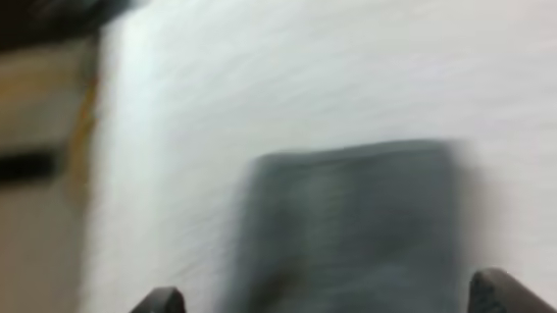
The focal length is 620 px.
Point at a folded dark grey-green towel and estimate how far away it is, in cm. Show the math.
Position in the image: (350, 249)
Edges: (232, 272), (461, 272)
Size in the image = 461 - 232 = 229 px
Actual size ~ 14.2 cm
Distance = focal length * actual size / size in the image = 620 * 14.2 / 229 = 38.4 cm
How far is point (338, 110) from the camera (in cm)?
41.4
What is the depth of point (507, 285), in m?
0.094
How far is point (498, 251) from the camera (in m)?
0.365
